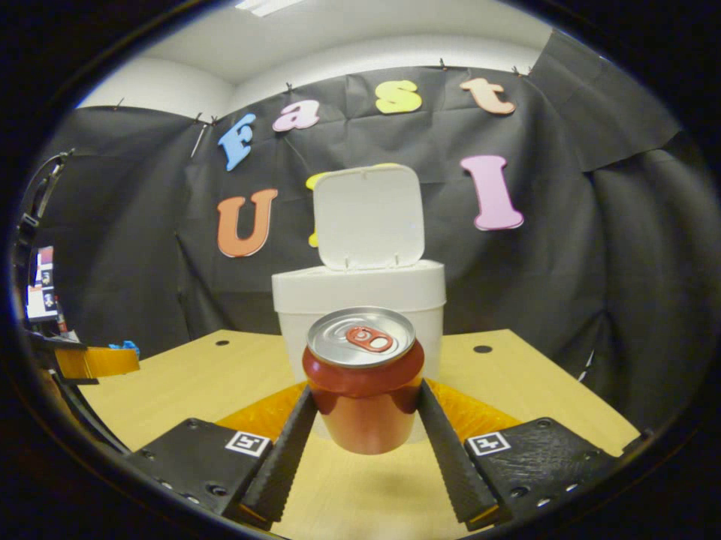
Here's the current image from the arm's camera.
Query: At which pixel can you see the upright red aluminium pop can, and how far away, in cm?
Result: (363,379), 9.5 cm
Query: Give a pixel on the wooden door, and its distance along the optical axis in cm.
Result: no wooden door in this image
